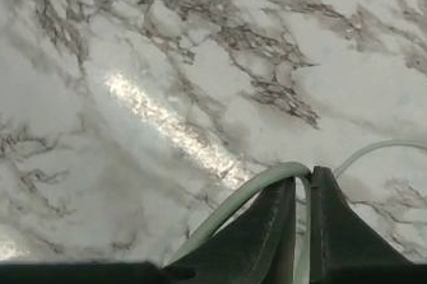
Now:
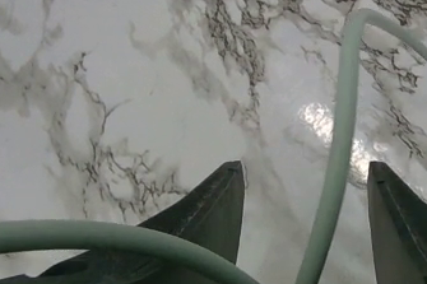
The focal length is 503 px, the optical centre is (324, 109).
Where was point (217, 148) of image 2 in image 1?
[58, 107]
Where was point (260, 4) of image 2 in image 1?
[80, 4]
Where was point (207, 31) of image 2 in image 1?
[38, 23]
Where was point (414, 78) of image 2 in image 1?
[192, 54]
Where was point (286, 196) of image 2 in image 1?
[112, 134]
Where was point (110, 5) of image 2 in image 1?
out of view
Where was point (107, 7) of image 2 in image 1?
out of view
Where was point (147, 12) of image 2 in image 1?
out of view
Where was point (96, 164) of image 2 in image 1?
out of view
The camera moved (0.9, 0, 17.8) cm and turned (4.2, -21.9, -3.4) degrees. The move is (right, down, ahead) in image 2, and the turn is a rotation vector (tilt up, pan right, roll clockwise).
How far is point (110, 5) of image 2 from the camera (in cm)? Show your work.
Match in image 1: out of view, so can't triangulate
Estimated depth ≈ 34.8 cm
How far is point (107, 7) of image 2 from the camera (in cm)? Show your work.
Match in image 1: out of view, so can't triangulate
Estimated depth ≈ 34.8 cm
